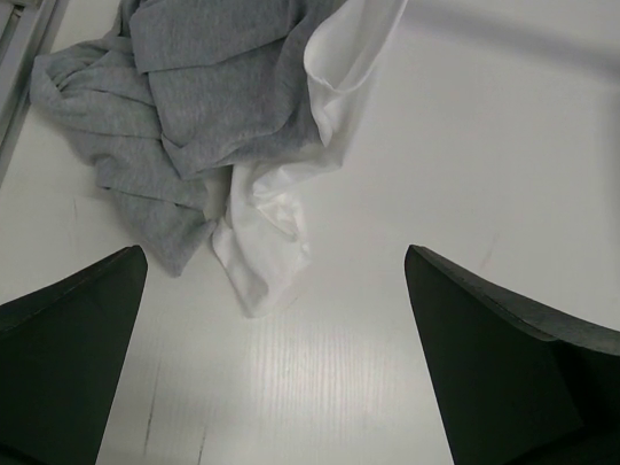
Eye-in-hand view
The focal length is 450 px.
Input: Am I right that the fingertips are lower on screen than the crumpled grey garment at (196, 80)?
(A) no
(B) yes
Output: (B) yes
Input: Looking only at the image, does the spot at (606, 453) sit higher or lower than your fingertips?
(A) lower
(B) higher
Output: (A) lower
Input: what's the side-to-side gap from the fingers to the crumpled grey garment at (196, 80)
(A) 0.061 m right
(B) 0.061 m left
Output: (B) 0.061 m left
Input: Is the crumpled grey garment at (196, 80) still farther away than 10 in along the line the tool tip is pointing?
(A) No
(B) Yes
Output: (A) No
